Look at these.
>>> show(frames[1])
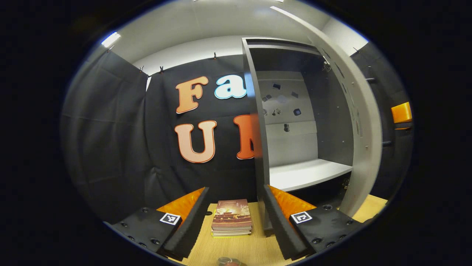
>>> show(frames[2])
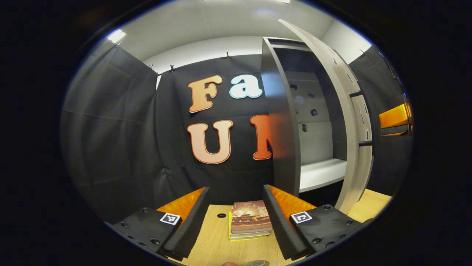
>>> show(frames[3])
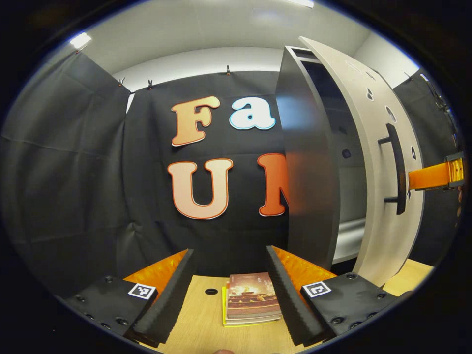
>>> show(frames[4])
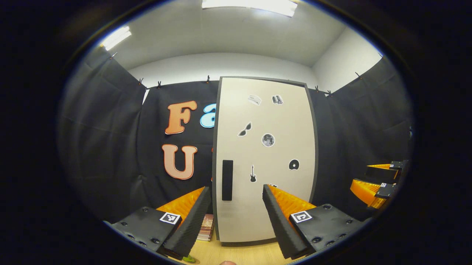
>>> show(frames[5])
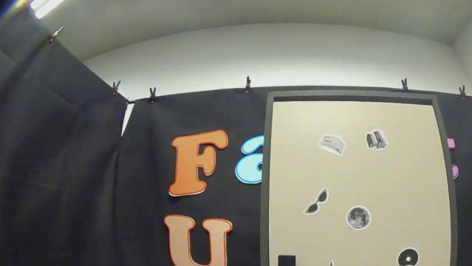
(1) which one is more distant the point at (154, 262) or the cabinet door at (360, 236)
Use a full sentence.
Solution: For the point at (154, 262) versus the cabinet door at (360, 236), the deeper object is the point at (154, 262).
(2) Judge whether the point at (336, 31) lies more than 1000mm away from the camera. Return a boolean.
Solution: True
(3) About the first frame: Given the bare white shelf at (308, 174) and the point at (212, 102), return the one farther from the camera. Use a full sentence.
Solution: Of the bare white shelf at (308, 174) and the point at (212, 102), the more distant from the viewpoint is the point at (212, 102).
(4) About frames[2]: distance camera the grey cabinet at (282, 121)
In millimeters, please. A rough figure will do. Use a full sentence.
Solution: The distance from the camera to the grey cabinet at (282, 121) is 380mm.
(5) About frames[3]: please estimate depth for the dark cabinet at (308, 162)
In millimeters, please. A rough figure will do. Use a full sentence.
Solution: The distance between the camera and the dark cabinet at (308, 162) comes out to 361mm.
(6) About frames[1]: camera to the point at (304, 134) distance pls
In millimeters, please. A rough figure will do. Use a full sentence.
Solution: The point at (304, 134) sits 543mm from the camera.
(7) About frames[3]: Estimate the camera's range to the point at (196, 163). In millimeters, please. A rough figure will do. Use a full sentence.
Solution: The camera depth at the point at (196, 163) is 714mm.
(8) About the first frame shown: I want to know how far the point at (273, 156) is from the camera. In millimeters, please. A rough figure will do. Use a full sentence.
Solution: The point at (273, 156) is at a depth of 551mm.
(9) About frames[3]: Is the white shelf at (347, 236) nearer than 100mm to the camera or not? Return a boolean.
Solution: False
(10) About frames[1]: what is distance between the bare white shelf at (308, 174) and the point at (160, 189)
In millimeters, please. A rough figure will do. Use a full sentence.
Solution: The straight-line distance between the bare white shelf at (308, 174) and the point at (160, 189) is 946mm.
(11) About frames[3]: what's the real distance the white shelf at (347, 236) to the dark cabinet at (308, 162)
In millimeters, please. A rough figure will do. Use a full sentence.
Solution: The 3D distance between the white shelf at (347, 236) and the dark cabinet at (308, 162) comes to 261mm.
